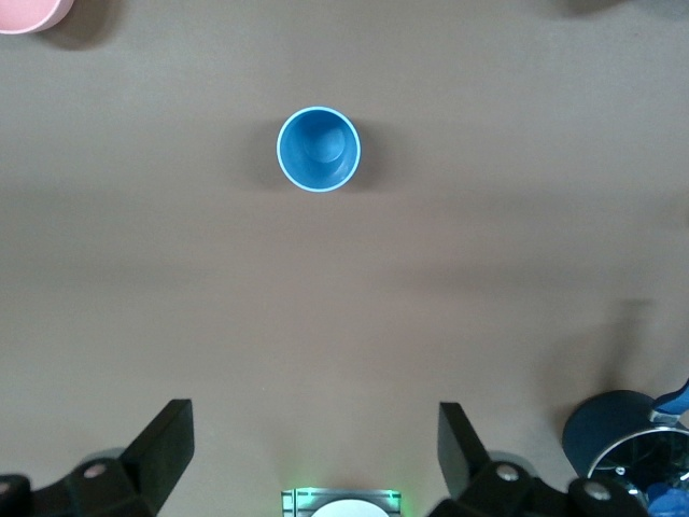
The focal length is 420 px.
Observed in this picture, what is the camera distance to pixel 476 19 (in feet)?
1.46

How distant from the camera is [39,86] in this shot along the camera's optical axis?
1.536ft

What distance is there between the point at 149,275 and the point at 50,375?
0.775 feet

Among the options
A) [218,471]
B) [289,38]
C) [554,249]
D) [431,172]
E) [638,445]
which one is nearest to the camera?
[289,38]

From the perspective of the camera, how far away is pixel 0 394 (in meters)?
0.62

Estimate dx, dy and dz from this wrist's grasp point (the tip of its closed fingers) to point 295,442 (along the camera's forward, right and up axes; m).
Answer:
(0.484, -0.070, -0.224)

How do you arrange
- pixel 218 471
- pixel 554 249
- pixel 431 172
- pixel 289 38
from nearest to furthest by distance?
pixel 289 38 < pixel 431 172 < pixel 554 249 < pixel 218 471

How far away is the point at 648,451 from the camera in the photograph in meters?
0.58

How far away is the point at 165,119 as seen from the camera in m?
0.48

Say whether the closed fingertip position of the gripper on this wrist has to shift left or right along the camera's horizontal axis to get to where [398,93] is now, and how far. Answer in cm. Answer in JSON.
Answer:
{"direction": "right", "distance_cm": 6.9}

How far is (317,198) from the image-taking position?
1.681 feet

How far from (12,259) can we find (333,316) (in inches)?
16.88

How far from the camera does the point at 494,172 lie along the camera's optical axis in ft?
1.64

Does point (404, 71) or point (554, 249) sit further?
point (554, 249)

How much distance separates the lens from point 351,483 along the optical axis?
679 mm

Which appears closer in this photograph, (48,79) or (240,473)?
(48,79)

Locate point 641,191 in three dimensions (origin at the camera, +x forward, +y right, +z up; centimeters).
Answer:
(50.8, 36.2, 8.5)

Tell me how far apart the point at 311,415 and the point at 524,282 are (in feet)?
1.19

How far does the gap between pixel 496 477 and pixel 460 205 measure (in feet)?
1.45

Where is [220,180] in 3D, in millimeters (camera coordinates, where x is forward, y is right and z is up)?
(505, -154, 97)

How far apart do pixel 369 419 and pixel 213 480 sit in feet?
0.93

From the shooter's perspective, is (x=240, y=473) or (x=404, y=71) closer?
(x=404, y=71)

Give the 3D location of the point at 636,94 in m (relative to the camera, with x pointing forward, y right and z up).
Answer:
(0.470, 0.330, 0.189)

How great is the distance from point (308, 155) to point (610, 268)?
41.8 centimetres

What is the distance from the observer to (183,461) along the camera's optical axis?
14.0cm

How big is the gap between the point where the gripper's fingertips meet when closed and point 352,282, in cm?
38.9

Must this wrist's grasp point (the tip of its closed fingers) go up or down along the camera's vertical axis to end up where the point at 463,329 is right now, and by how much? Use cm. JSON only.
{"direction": "down", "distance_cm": 3.5}
